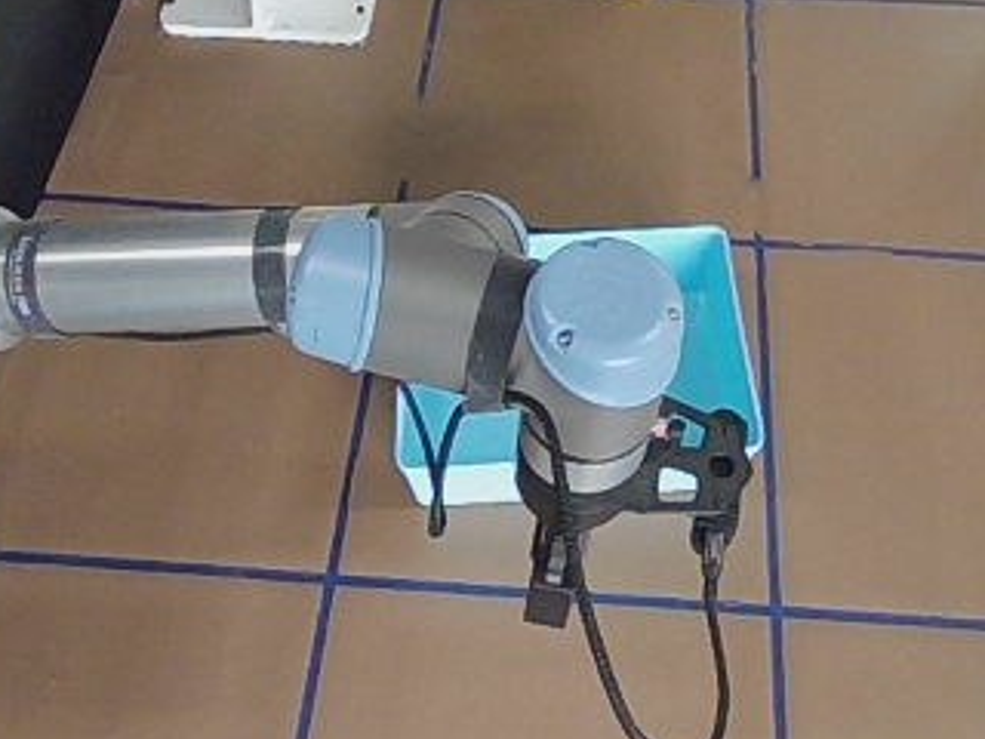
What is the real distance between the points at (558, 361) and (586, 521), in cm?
17.7
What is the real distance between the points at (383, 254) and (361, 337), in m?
0.042
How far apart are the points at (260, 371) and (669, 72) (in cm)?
60.6
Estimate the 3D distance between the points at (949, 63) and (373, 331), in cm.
106.2
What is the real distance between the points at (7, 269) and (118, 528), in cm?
42.2
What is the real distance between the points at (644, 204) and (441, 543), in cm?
44.4
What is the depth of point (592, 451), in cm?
58.9
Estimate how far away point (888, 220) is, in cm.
125.7
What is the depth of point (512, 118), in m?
1.339
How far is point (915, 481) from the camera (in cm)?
107.9
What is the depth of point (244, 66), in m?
1.391
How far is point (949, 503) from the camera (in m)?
1.069
